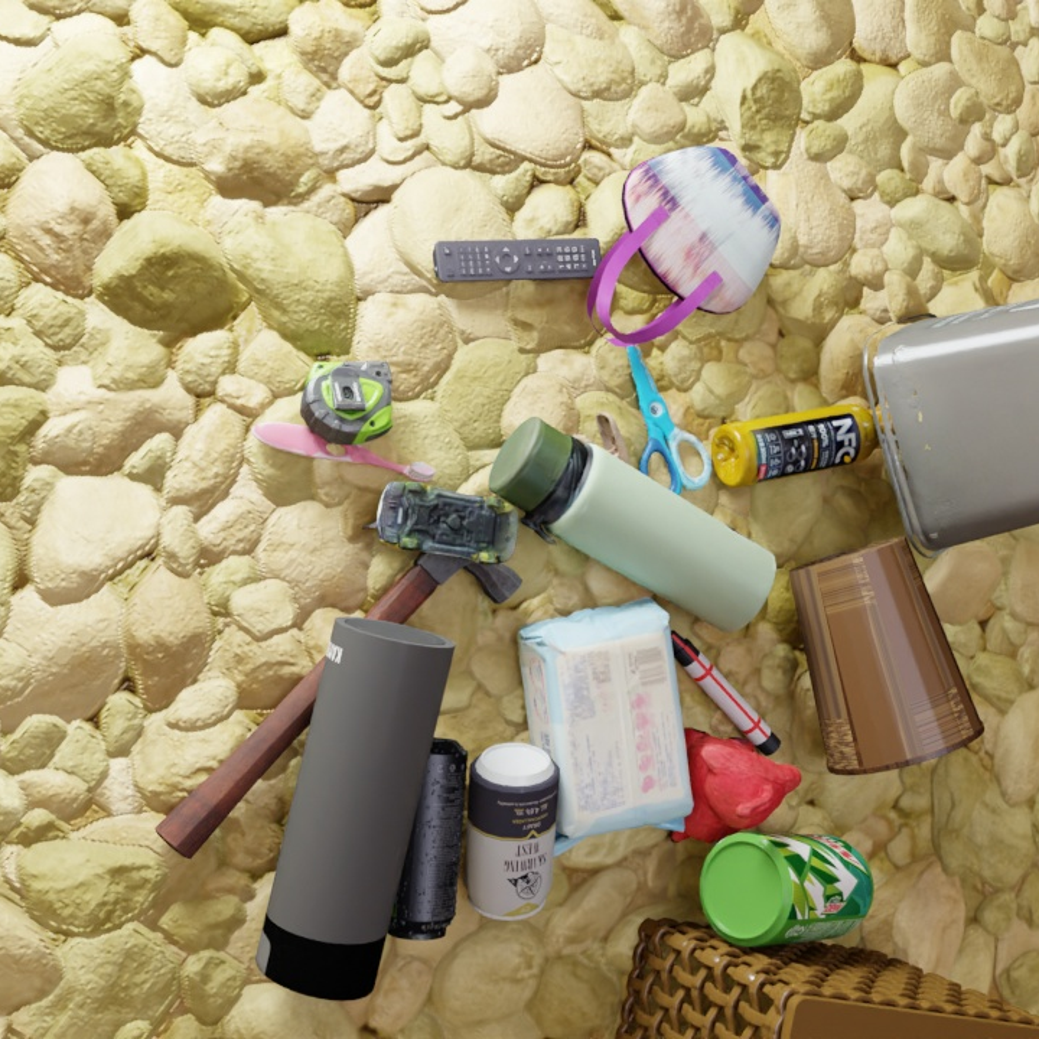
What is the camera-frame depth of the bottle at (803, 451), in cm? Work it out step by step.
Edge pixels: (710, 459), (876, 430)
Physical size parallel to the image plane ≈ 14.1 cm
Apparent size = √((876 - 710)² + (459 - 430)²) = 169 px
Focal length ≈ 1320 px
Depth = focal length × physical size / apparent size = 1320 × 14.1 / 169 = 110.1 cm
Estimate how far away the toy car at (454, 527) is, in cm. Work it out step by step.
Edge pixels: (377, 508), (517, 536)
Physical size parallel to the image plane ≈ 10.1 cm
Apparent size = √((517 - 377)² + (536 - 508)²) = 143 px
Depth = focal length × physical size / apparent size = 1320 × 10.1 / 143 = 93.2 cm
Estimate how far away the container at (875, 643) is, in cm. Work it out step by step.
Edge pixels: (846, 553), (911, 765)
Physical size parallel to the image plane ≈ 18.3 cm
Apparent size = √((911 - 846)² + (765 - 553)²) = 222 px
Depth = focal length × physical size / apparent size = 1320 × 18.3 / 222 = 108.8 cm
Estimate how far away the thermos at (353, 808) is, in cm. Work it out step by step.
Edge pixels: (396, 625), (309, 997)
Physical size parallel to the image plane ≈ 25.7 cm
Apparent size = √((396 - 309)² + (997 - 625)²) = 382 px
Depth = focal length × physical size / apparent size = 1320 × 25.7 / 382 = 88.8 cm
